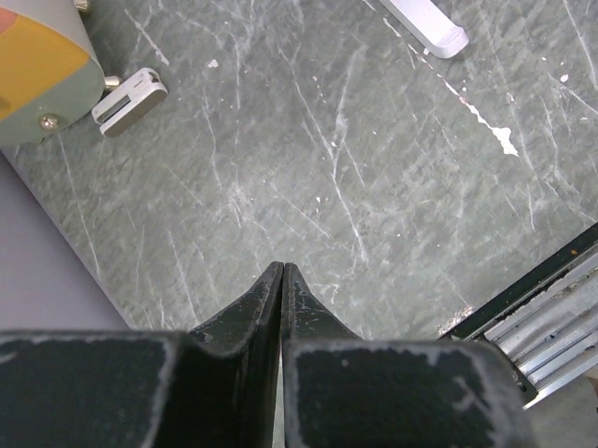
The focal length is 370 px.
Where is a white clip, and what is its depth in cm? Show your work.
Position in the image: (137, 95)
Edges: (100, 125), (159, 78)
Span in the image = √((159 − 100)² + (125 − 78)²) = 75 px
Actual span ≈ 10.2 cm
Depth = focal length × actual span ÷ span in the image = 370 × 10.2 ÷ 75 = 50.3 cm
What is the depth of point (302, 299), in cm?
10.5
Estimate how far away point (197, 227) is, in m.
0.478
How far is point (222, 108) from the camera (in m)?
0.465
